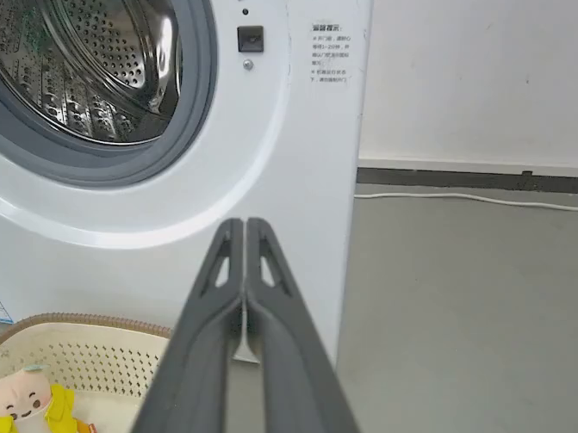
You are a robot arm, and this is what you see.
1. please estimate depth for the spot at (380, 96)
Report lengths in metres. Tell me briefly.
It's roughly 0.894 meters from the lens.
2. Which one is more in the foreground, the spot at (432, 269) or the spot at (65, 160)? Tell me briefly.
Should be the spot at (65, 160).
3. I'm wondering how far the spot at (179, 236) is from the spot at (432, 269). Report lengths in metres. Tell me briefly.
They're about 0.516 meters apart.
4. I need the actual distance from the spot at (41, 145) to the spot at (380, 96), not the on-screen one. Report lengths in metres. Tell me briefly.
Approximately 0.660 meters.
5. Judging from the image, how far is the spot at (52, 324) from the spot at (0, 21), in metres? Tell me briefly.
Around 0.383 meters, point to point.
6. What's the depth of the spot at (52, 324) in this frame, in metres? Tell me briefly.
0.520 meters or so.
